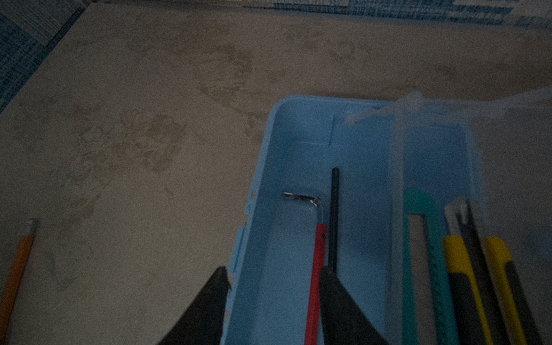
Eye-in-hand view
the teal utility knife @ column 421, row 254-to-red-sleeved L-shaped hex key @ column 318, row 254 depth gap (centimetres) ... 7.8
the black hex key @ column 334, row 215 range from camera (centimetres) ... 20.3
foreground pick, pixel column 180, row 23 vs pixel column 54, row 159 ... pixel column 54, row 159
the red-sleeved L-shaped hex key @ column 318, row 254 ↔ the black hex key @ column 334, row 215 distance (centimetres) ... 4.0
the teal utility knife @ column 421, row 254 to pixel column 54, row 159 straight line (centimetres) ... 48.7
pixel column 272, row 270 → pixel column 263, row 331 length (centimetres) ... 5.0
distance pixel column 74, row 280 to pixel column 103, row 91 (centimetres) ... 28.8
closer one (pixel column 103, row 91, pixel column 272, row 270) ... pixel column 272, row 270
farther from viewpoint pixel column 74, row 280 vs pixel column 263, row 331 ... pixel column 74, row 280
